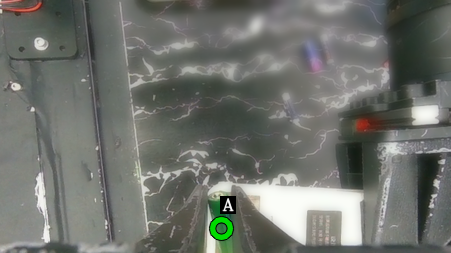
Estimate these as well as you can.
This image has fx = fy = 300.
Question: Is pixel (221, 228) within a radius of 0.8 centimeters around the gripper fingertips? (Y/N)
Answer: N.

